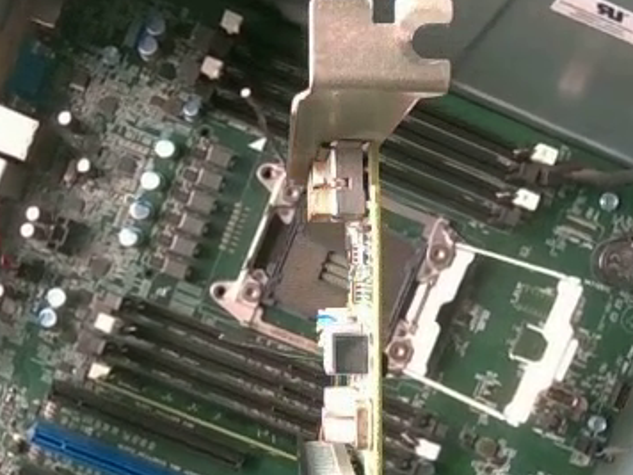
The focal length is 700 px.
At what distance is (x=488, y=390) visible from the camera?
31.3 cm

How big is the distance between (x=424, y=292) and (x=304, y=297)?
0.052m

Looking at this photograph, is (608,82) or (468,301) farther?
(468,301)

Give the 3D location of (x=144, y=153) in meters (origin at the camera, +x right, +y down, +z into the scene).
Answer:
(-0.075, -0.036, 0.310)

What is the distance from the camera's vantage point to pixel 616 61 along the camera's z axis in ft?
0.780

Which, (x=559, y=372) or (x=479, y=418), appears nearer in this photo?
(x=559, y=372)

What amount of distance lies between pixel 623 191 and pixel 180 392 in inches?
8.58

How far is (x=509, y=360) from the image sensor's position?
0.315 metres

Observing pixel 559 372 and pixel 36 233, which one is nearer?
pixel 559 372

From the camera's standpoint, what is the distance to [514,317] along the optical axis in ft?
1.038

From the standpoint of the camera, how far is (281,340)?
0.309 metres

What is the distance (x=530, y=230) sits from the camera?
0.318 m

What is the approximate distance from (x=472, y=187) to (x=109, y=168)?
0.523 ft

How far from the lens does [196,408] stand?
0.302 m

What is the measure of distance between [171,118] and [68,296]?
0.296ft

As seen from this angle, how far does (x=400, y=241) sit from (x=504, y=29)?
10.0cm

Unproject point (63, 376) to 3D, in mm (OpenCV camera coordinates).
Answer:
(-113, 62, 304)

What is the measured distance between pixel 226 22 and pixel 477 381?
0.620ft

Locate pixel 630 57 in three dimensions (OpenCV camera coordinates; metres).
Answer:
(0.100, -0.057, 0.231)

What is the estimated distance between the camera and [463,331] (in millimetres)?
314

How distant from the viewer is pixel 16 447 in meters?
0.298
